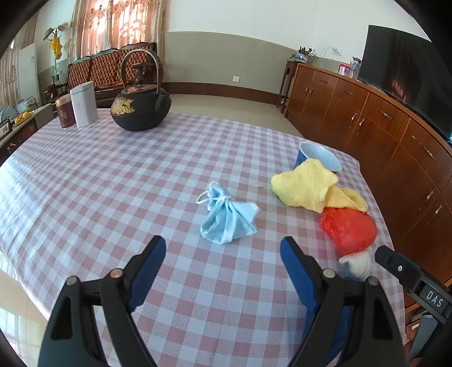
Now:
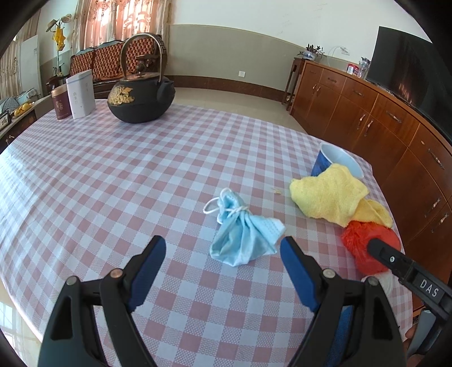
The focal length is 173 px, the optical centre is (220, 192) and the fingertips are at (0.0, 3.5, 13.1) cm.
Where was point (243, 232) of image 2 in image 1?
[227, 215]
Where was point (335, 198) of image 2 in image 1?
[308, 187]
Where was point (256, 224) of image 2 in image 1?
[237, 208]
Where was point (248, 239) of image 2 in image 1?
[231, 220]
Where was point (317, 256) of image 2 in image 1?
[296, 238]
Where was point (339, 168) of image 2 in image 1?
[312, 161]
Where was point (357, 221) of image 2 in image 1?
[332, 207]
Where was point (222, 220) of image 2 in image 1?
[211, 207]
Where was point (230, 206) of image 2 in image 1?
[217, 195]
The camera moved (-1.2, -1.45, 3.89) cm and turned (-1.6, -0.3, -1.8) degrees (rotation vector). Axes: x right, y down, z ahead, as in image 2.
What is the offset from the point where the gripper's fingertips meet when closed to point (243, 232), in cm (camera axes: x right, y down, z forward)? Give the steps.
Same point in image 1: (227, 215)
Lens distortion: small
Without the rotation = (227, 215) rotated by (1.6, 0.3, 1.8) degrees = (227, 210)
Shift in y = 210 - 232 = -22 px
Pixels from centre = 210 - 192 = 18 px
Depth = (focal length · move down - pixels from centre · move ahead) / shift = (173 · (-1.45) - 18 · 3.89) / (-22) = (-250.85 - 70.02) / (-22) = -320.87 / (-22) = 14.6 cm
Right of the camera = (x - centre x) · depth / focal length = (243 - 220) · 14.6 / 173 = 1.9 cm
Down from the camera = (y - centre y) · depth / focal length = (232 - 192) · 14.6 / 173 = 3.4 cm
Offset = (right, down, depth) - fingertips = (1.9, 3.4, 14.6) - (0.0, 3.5, 13.1) = (1.9, -0.1, 1.5) cm
Between the fingers? maybe
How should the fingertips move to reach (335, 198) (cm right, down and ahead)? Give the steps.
Same point in image 1: (308, 187)
Lens distortion: too large to triangulate
Depth ≈ 15.2 cm
Right of the camera ≈ 12.1 cm
Down from the camera ≈ 0.6 cm
Offset = (right, down, depth) - fingertips = (12.1, 0.6, 15.2) - (0.0, 3.5, 13.1) = (12.1, -2.9, 2.1) cm
Between the fingers? no
